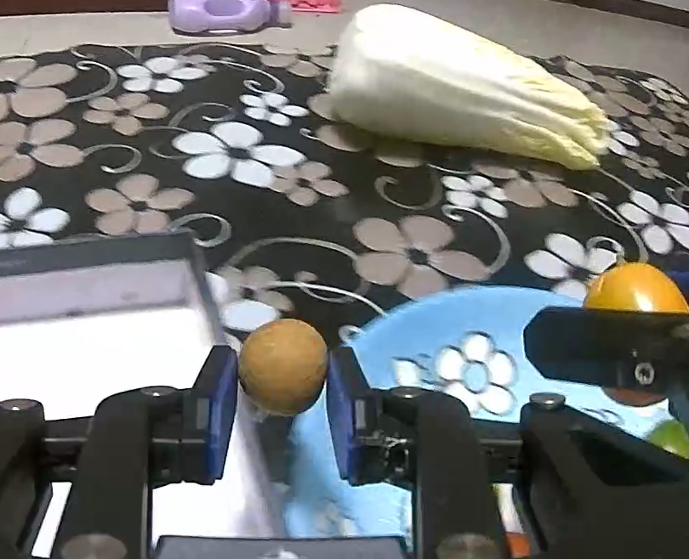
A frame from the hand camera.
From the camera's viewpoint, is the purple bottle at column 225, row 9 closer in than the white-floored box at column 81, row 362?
no
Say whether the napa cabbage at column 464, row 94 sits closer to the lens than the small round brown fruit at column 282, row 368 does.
no
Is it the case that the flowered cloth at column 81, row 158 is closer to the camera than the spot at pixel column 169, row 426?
no
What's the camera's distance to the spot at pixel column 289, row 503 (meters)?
around 0.194 m
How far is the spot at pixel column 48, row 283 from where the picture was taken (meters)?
around 0.251 m
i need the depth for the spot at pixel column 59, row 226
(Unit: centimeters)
around 31.1 cm
